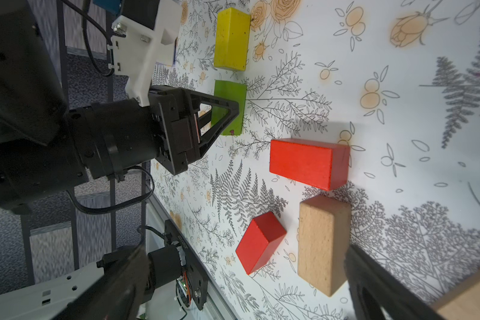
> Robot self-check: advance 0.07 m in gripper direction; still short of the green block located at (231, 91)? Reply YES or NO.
YES
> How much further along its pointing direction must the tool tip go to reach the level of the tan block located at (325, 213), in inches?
Around 1.9 in forward.
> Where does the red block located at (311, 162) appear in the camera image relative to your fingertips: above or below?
The red block located at (311, 162) appears above the fingertips in the camera image.
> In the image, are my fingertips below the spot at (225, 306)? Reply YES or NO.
NO.
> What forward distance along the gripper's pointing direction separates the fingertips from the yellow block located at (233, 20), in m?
Still 0.199 m.
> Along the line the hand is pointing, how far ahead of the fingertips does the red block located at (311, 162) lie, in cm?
I'd say 6.9 cm.
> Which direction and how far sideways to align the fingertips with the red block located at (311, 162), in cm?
It comes to 5.1 cm to the right.
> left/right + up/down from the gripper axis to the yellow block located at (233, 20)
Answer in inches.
It's 0.5 in to the left and 3.9 in up in the gripper's frame.
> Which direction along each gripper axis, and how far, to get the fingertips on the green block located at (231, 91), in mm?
Using the gripper's own axes, the move from the fingertips to the green block located at (231, 91) is 16 mm to the left, 30 mm up and 177 mm forward.
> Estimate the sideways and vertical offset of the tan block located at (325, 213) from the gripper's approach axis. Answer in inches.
Aligning the claw with the tan block located at (325, 213) in the gripper frame takes 2.3 in to the right and 0.9 in down.
